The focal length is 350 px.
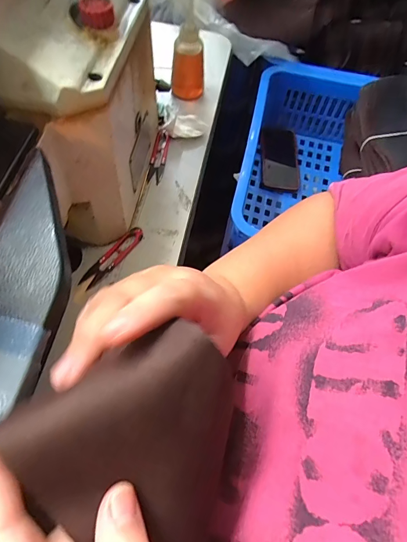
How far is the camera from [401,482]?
0.554 ft

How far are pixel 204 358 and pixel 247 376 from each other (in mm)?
93

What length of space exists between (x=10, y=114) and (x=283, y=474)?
0.33m

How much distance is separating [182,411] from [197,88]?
558 mm

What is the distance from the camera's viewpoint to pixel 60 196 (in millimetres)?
338

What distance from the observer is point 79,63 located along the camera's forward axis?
0.912 ft

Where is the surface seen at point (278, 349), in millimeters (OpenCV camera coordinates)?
(51, 54, 240)

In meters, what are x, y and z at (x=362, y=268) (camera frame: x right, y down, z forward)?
(0.110, -0.002, 0.244)

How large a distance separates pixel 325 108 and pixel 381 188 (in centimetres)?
57.6

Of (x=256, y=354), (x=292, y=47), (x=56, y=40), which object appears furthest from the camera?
(x=292, y=47)

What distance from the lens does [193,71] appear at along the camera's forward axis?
1.772 feet

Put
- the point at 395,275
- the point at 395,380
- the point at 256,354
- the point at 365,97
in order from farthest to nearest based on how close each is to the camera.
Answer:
1. the point at 365,97
2. the point at 256,354
3. the point at 395,275
4. the point at 395,380

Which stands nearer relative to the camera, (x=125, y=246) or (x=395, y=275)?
(x=395, y=275)

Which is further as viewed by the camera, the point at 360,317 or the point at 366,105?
the point at 366,105

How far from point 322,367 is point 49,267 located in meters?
0.18

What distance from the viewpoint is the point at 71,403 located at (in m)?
0.15

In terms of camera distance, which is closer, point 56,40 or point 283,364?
point 283,364

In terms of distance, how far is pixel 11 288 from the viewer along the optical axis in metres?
0.22

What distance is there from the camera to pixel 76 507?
146 millimetres

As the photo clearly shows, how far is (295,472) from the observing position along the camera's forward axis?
200mm

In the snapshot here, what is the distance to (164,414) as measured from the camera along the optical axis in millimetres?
153

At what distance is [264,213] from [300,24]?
1.314ft

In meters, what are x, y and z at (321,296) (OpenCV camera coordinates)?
(0.084, 0.018, 0.249)
